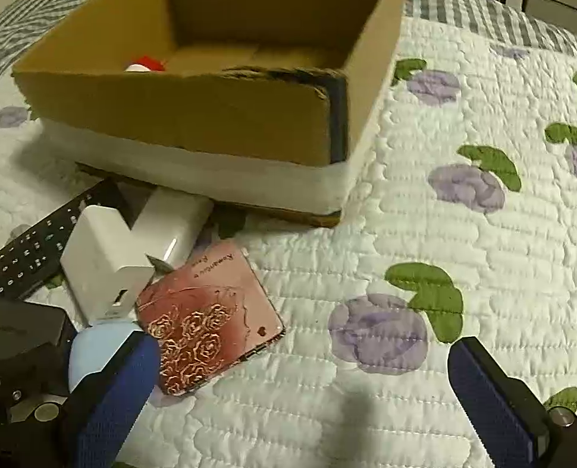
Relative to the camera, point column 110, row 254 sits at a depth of 17 cm.
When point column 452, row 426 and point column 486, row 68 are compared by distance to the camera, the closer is point column 452, row 426.
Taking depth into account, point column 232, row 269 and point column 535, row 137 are 23 cm apart.
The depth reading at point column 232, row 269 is 19 cm.
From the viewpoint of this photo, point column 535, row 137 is 22 cm away.
